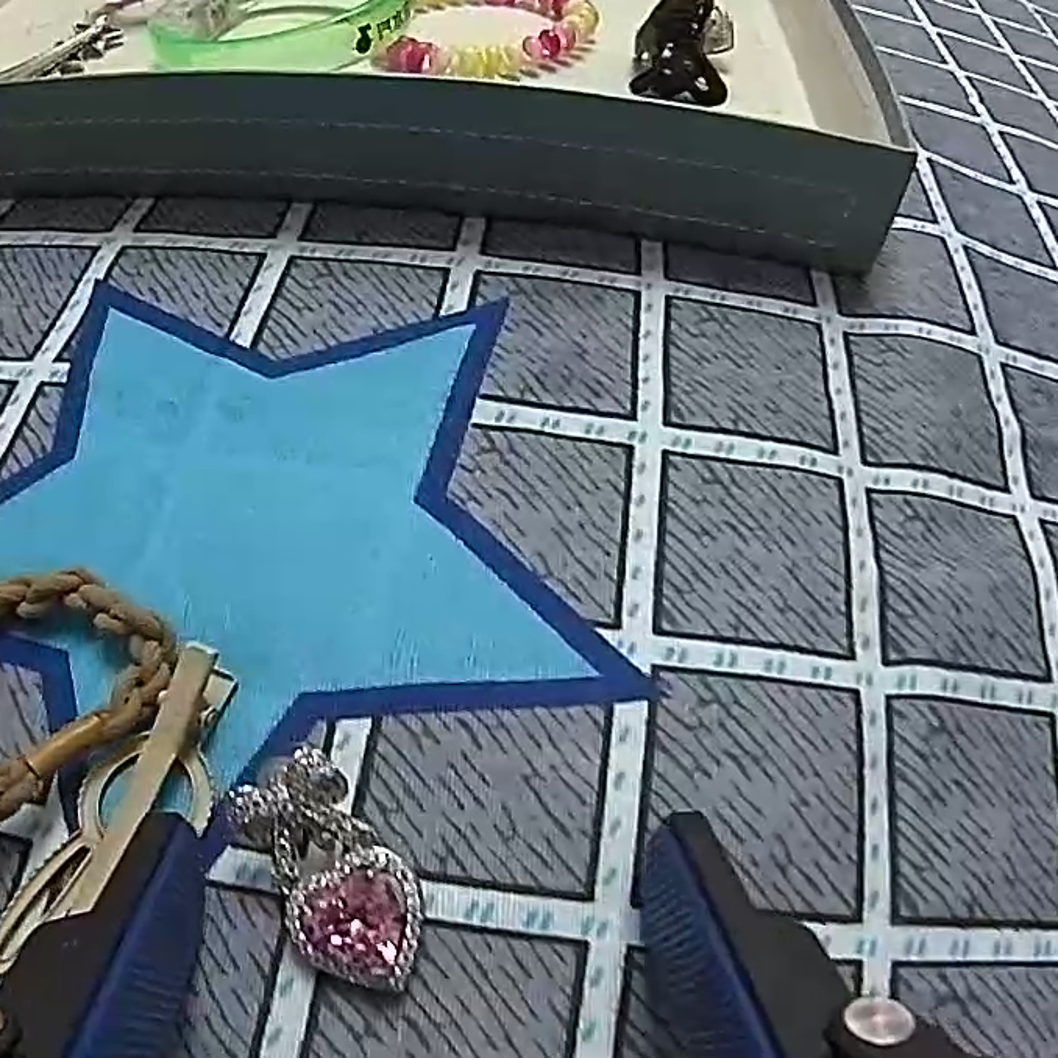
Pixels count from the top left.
Looking at the blue star at (258, 498) and the pink heart pendant, what sits nearer the lens is the pink heart pendant.
From the image, the width of the pink heart pendant is estimated at 17 millimetres.
